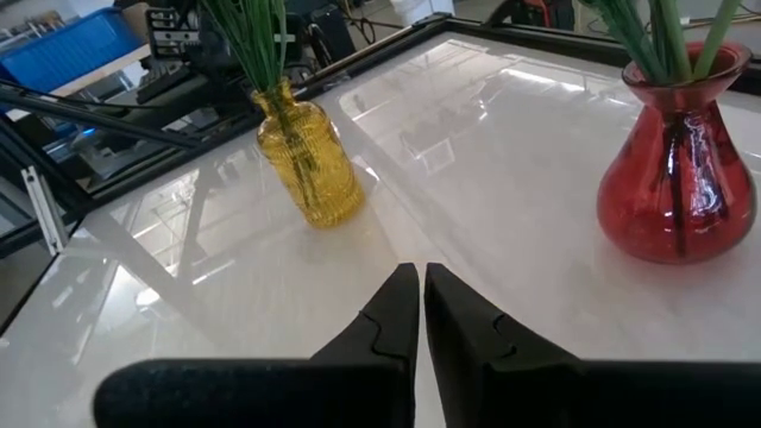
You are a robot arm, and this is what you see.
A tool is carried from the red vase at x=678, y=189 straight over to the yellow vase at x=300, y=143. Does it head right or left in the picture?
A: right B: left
B

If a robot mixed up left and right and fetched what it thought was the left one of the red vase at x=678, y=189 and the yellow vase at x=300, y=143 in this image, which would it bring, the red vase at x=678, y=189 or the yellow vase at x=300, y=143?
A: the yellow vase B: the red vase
B

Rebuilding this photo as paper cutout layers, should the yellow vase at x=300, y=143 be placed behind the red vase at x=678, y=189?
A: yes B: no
A

